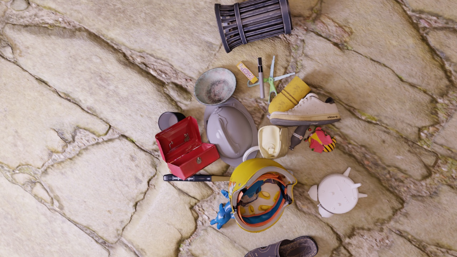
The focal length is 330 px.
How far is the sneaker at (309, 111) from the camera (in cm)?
104.7
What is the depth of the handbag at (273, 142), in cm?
109.0
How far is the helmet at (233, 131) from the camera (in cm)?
113.1
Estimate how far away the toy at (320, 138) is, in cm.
109.1
